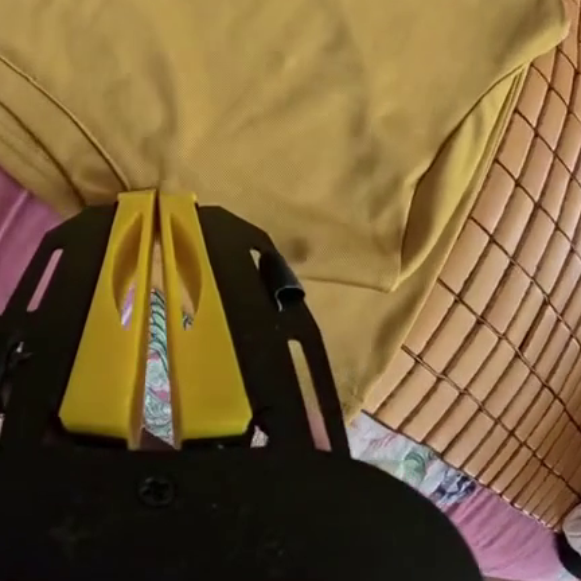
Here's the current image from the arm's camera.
The distance between the lens and the spot at (377, 412) is 195 mm.
Comparing the spot at (307, 244) with the spot at (42, 390), the object at greater depth is the spot at (307, 244).
The spot at (261, 410) appears at a camera distance of 69 mm.
The spot at (455, 66) appears at a camera distance of 166 mm.
A string stretched from the spot at (405, 41) to the spot at (455, 66) would measure 30 mm.
The spot at (405, 41) appears at a camera distance of 158 mm.
The camera sees the spot at (322, 30) at a depth of 149 mm.
